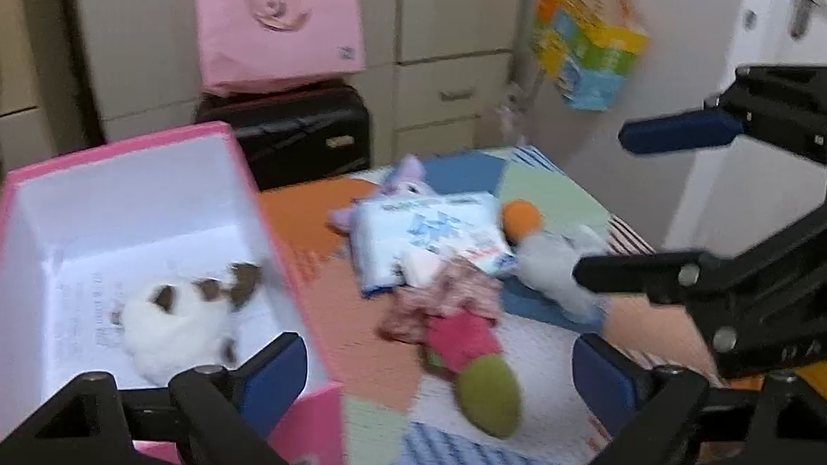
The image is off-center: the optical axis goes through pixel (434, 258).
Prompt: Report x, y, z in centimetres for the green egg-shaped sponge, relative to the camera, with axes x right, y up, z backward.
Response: (3.5, -11.2, -32.0)

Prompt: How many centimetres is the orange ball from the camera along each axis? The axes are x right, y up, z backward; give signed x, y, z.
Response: (7.7, 0.4, -46.8)

